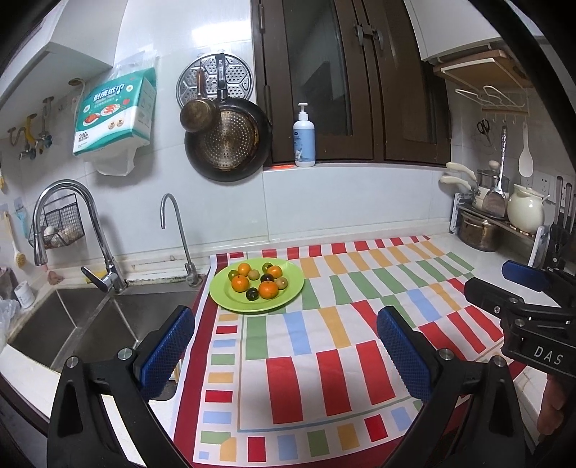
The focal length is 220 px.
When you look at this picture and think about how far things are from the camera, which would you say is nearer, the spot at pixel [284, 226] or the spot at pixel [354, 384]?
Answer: The spot at pixel [354, 384]
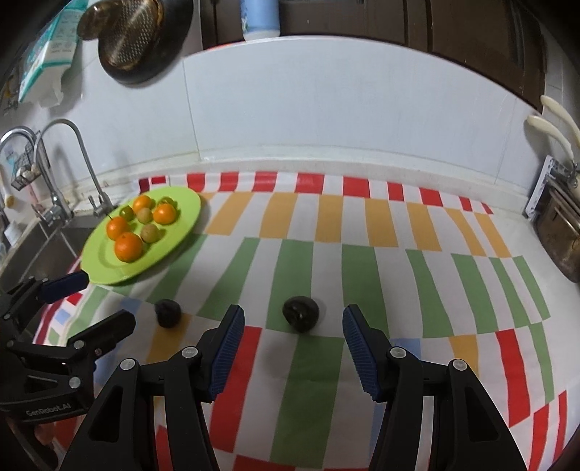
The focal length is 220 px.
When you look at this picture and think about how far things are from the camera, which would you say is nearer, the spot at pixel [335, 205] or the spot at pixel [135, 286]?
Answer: The spot at pixel [135, 286]
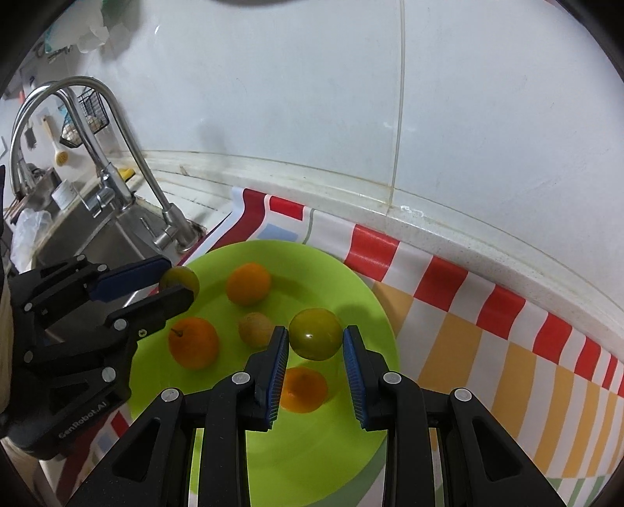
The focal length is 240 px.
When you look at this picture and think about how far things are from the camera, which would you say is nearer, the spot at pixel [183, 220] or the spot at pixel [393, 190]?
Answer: The spot at pixel [393, 190]
